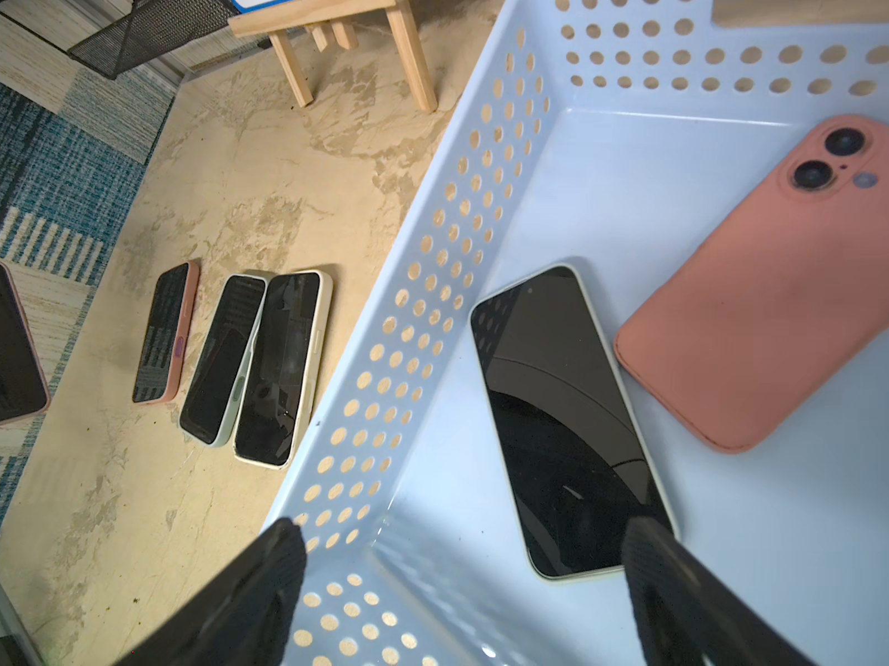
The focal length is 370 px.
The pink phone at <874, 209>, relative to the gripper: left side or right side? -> right
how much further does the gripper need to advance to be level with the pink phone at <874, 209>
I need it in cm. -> roughly 10.7 cm
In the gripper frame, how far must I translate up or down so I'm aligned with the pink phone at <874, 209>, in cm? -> 5.9 cm up
